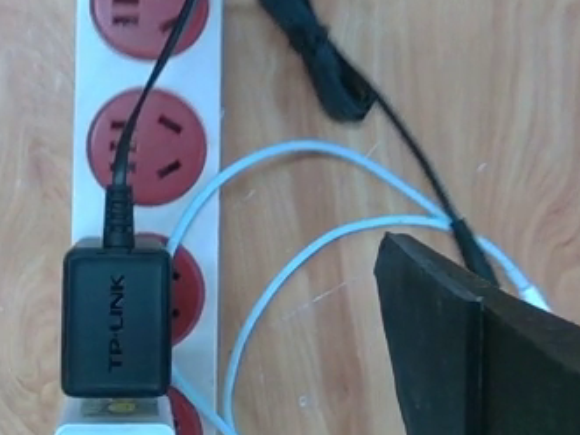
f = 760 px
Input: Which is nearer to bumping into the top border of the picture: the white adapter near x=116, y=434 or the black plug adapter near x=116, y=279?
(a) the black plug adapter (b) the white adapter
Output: a
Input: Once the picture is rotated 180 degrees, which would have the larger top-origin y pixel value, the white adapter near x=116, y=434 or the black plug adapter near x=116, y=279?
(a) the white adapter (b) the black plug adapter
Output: b
